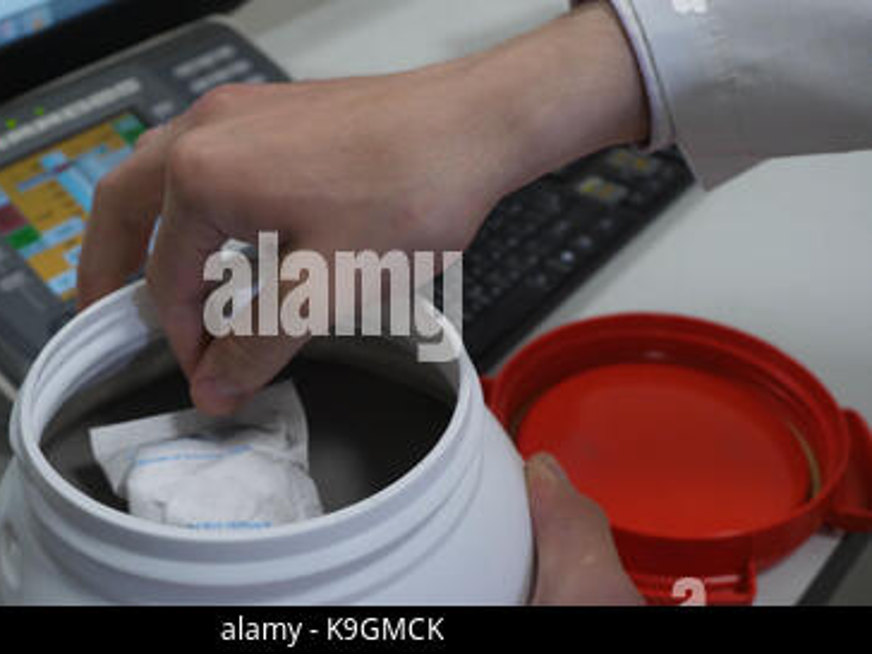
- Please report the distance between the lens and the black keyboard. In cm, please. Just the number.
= 72.9
